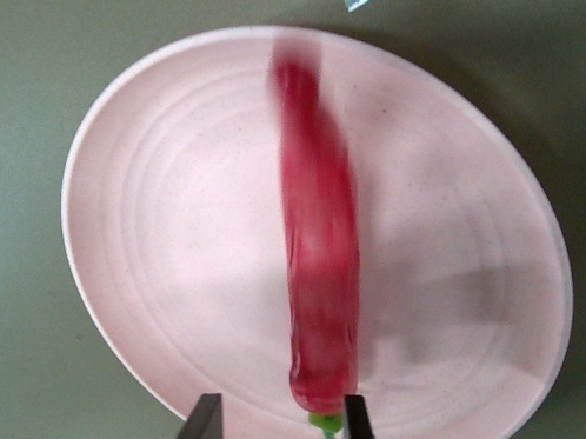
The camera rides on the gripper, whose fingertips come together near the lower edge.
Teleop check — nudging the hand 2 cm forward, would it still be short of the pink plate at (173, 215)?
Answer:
Yes
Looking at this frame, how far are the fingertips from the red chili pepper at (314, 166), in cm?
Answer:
Estimated at 9.1 cm.
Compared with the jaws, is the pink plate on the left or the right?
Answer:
Pretty sure it's left.
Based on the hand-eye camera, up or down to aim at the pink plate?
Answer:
Should be up.
